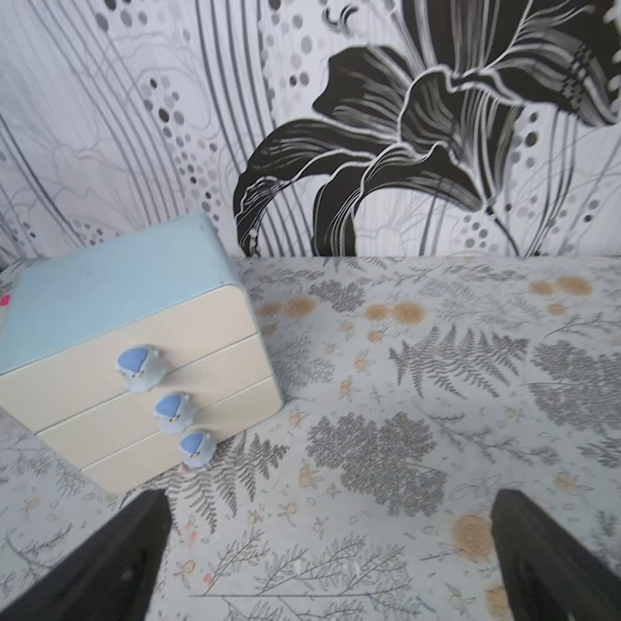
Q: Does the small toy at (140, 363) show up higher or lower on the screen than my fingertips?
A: Higher.
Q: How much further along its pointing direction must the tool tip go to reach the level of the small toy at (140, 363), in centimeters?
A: 13 centimetres.
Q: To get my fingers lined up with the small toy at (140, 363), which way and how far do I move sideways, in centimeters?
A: Left 13 centimetres.
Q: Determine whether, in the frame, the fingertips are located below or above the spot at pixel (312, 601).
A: Above.
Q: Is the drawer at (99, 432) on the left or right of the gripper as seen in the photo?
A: Left.
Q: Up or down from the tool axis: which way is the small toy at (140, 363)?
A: Down.
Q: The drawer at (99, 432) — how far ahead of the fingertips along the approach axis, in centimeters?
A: 14 centimetres.
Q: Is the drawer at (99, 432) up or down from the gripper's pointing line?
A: Down.
